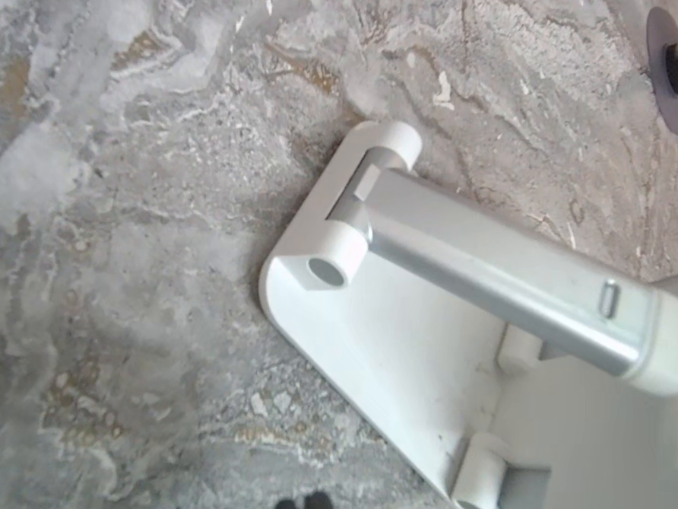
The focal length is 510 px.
[INFO] camera depth of the white folding phone stand at 415,332 (inches): 6.3
[INFO] camera depth of pixel 407,433 (inches): 6.0
[INFO] camera depth of pixel 109,321 (inches): 4.0
[INFO] camera depth of pixel 346,452 (inches): 5.6
[INFO] camera depth of pixel 261,159 (inches): 5.1
